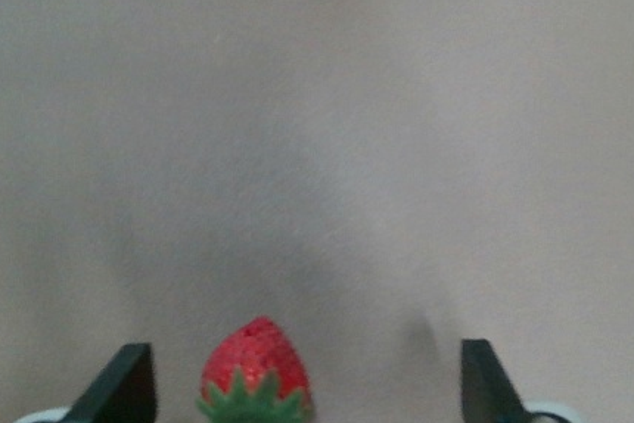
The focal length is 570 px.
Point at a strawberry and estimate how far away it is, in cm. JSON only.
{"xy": [257, 388], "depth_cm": 16.2}
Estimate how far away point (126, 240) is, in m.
0.20
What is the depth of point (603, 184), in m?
0.20
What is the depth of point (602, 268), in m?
0.19
